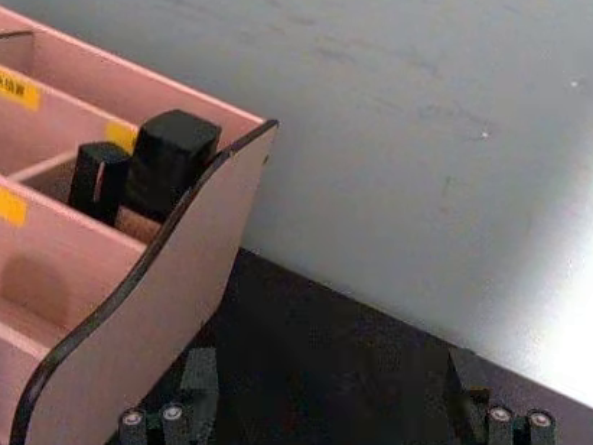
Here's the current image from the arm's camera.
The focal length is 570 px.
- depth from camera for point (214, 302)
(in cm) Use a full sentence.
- In this image, the depth of point (214, 302) is roughly 36.9 centimeters.
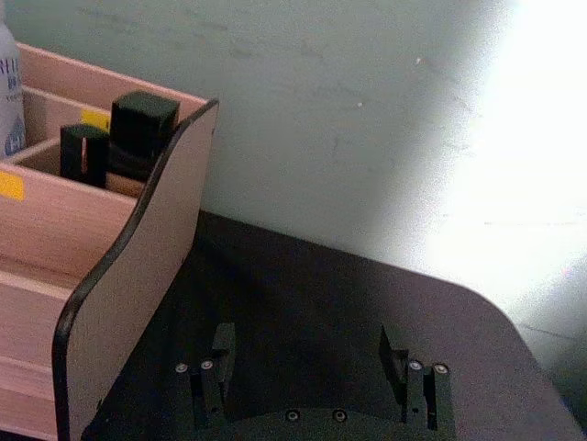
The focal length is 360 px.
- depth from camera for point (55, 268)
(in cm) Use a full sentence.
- In this image, the depth of point (55, 268) is roughly 20.4 centimeters.
